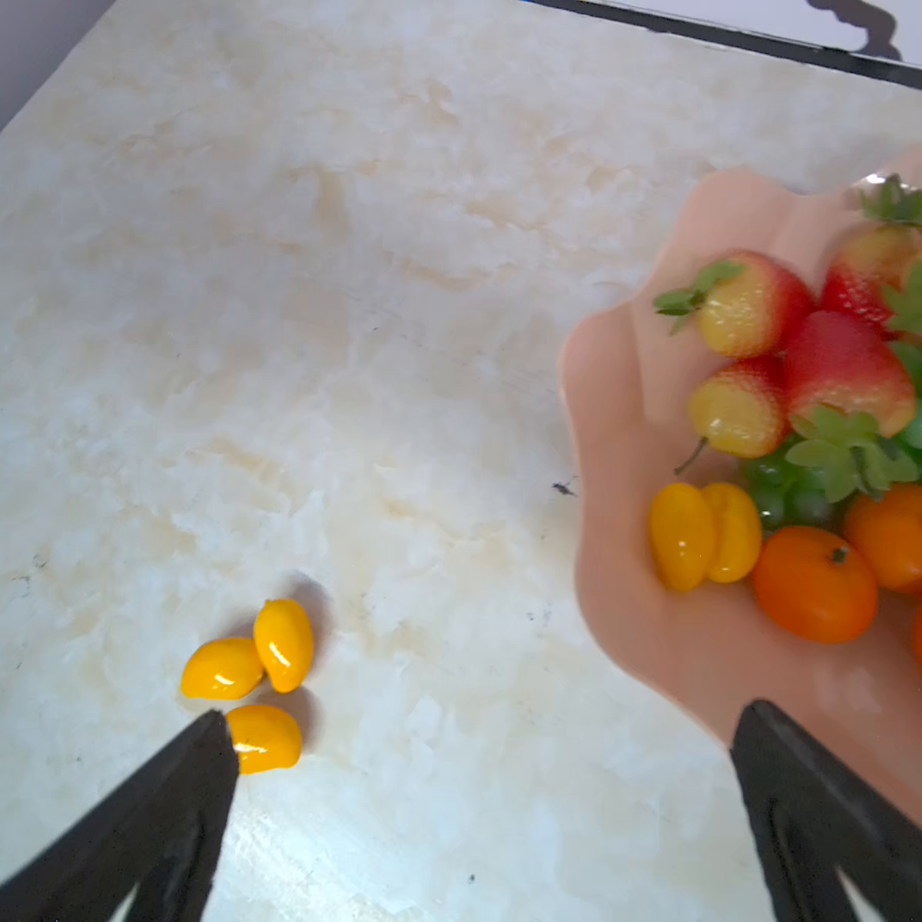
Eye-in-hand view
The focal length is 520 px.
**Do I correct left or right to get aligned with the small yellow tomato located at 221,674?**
Left.

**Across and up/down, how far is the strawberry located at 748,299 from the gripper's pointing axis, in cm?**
Right 10.6 centimetres, up 4.3 centimetres.

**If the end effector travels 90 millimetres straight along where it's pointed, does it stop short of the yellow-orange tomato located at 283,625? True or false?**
True.

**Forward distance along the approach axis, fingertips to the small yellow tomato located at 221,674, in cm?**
10.6 centimetres.

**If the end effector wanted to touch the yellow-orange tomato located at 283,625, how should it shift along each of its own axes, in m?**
Left 0.098 metres, down 0.090 metres, forward 0.118 metres.

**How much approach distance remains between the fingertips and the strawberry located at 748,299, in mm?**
155 millimetres.

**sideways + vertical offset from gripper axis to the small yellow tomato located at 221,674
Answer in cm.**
Left 12.5 centimetres, down 10.7 centimetres.

